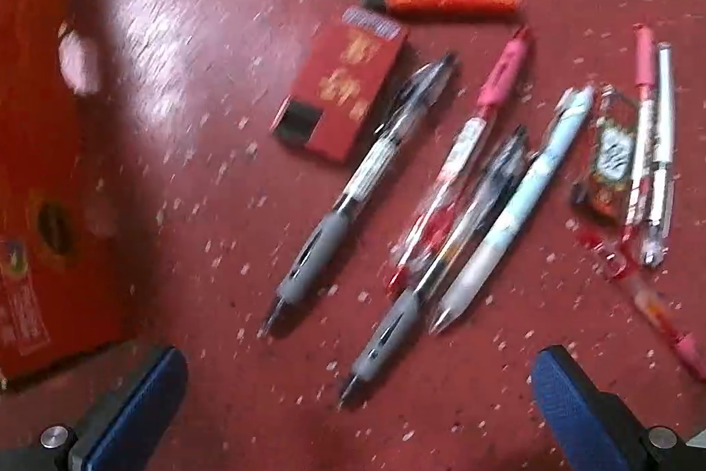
Query: Looking through the camera, which side of the grey-grip pen at 355,197 does the pale blue pen at 518,197 not sit on, right or left?
Result: left
Query: Scanning the image like a line of Arabic text, which would you come to first, the small patterned packet at 607,164 or the pink-capped pen at 463,142?
Result: the small patterned packet
Query: For a person standing opposite the camera and facing it, which side of the pink-capped pen at 463,142 is the grey-grip pen at 355,197 on from their point of view, right or left?
Result: right
Query: Which way must the camera pan, left or right, for the pale blue pen at 518,197 to arrive at the middle of the frame?
Result: right
